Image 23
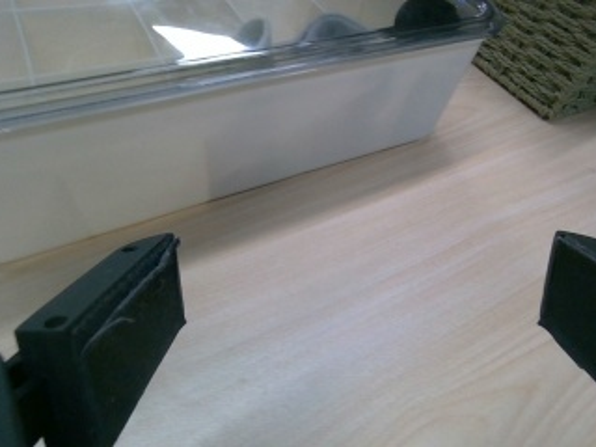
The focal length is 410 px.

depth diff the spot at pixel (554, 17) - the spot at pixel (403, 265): 7.2 centimetres.
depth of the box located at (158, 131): 16.3 centimetres.
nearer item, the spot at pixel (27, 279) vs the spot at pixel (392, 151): The spot at pixel (27, 279).
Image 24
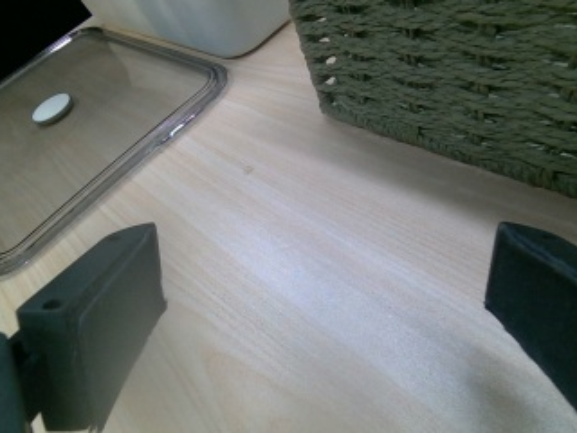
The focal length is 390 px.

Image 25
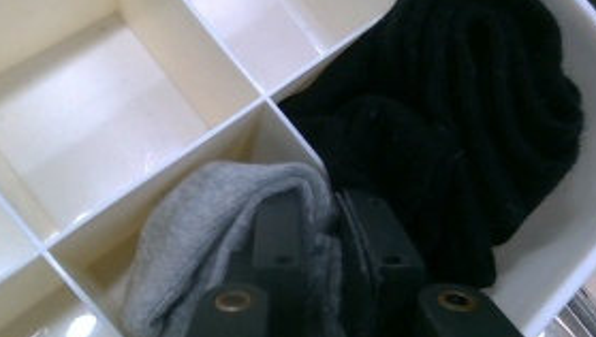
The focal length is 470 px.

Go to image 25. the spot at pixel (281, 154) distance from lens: 11.6 centimetres.
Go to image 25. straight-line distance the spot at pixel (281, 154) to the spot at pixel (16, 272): 6.3 centimetres.
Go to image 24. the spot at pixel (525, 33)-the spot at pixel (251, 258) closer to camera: The spot at pixel (525, 33).
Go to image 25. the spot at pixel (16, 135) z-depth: 13.3 centimetres.
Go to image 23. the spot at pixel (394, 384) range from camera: 16.8 centimetres.
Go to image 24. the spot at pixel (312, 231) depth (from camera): 17.4 centimetres.
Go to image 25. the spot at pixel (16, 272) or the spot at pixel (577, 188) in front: The spot at pixel (16, 272).
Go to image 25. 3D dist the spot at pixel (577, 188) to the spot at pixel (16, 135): 14.9 centimetres.
